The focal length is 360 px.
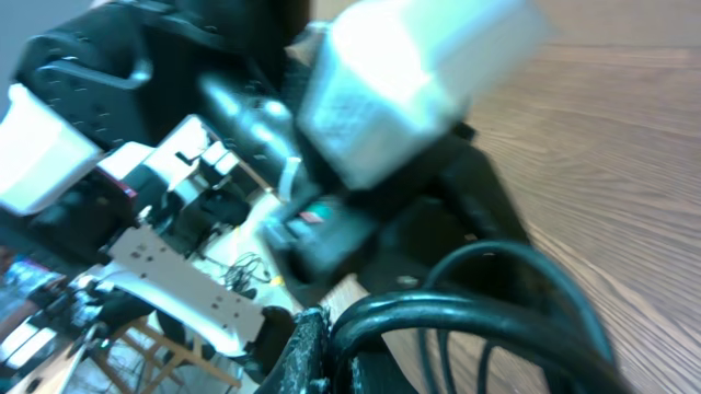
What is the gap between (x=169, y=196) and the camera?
147.69 inches

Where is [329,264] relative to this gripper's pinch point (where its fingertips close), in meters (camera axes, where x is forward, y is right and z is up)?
(0.010, -0.005, 0.014)

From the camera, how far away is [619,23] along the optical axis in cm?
63.5

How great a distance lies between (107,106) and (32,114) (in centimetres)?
9.1

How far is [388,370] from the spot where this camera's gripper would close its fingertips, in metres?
0.034

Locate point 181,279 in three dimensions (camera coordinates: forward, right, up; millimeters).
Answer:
(404, -190, -96)

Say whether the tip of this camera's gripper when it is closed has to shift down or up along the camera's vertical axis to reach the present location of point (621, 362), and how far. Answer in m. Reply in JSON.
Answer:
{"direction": "down", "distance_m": 0.125}

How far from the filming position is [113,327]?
1.696 m

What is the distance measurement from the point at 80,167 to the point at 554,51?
35.20 inches

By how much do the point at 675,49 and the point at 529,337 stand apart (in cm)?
75.2

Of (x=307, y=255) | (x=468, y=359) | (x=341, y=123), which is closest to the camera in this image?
(x=341, y=123)

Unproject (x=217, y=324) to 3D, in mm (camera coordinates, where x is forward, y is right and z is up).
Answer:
(417, -153, -152)

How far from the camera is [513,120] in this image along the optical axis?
703mm

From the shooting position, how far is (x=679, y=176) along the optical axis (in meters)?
0.425

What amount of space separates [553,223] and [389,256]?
0.460 meters

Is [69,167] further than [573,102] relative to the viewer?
No

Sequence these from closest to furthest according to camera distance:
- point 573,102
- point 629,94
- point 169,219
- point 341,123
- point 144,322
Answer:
point 341,123, point 629,94, point 573,102, point 144,322, point 169,219

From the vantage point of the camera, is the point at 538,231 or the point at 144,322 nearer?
the point at 538,231

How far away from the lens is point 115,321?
1696mm

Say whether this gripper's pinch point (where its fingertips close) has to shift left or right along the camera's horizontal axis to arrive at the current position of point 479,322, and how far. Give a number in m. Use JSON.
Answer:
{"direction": "right", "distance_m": 0.026}

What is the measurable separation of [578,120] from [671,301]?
0.344 metres

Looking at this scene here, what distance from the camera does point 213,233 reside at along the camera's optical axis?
3954mm

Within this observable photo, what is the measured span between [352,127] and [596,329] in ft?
0.332

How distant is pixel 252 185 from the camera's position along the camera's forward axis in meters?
3.887

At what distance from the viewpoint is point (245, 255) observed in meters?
3.239

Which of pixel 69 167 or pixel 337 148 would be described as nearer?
pixel 337 148

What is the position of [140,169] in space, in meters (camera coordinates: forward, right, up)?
(3.689, -2.157, 0.271)
